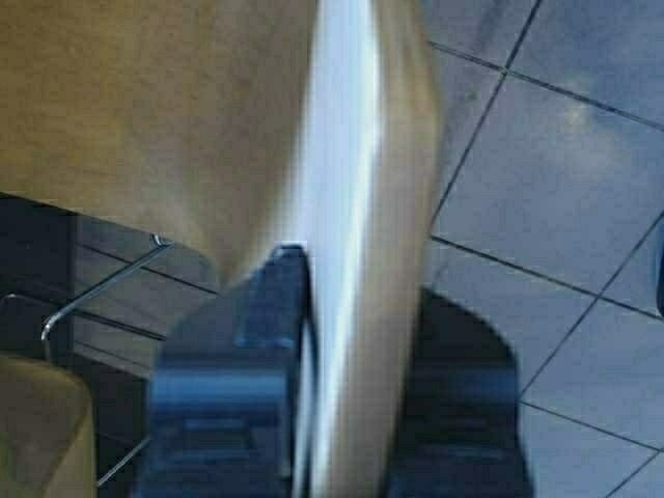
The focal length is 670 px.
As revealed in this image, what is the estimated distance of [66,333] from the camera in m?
1.299

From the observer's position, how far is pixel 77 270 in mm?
1178

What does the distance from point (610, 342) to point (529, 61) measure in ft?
1.736

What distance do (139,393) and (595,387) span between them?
893 mm

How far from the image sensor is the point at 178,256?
1133mm

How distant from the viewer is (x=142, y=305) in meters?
1.218

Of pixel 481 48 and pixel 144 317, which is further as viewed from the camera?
pixel 144 317

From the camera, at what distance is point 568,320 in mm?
1106

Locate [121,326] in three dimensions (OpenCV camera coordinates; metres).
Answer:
(-0.440, 0.174, 1.253)

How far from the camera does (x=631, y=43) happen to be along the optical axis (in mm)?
816

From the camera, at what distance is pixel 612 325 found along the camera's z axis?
43.24 inches

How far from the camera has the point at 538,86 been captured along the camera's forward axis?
2.843 feet

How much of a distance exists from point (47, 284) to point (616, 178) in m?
0.974

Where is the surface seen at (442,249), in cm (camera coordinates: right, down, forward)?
(13.3, 2.5, 105.4)

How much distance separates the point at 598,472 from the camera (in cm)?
133.5

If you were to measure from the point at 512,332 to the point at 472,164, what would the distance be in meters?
0.343

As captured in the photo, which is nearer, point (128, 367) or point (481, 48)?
point (481, 48)

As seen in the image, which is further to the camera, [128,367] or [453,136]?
[128,367]

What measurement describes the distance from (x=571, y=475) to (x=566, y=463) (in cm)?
4.1

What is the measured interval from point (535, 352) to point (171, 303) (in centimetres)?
64.8

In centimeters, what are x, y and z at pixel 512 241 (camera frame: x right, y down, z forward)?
(23.5, 1.2, 102.6)
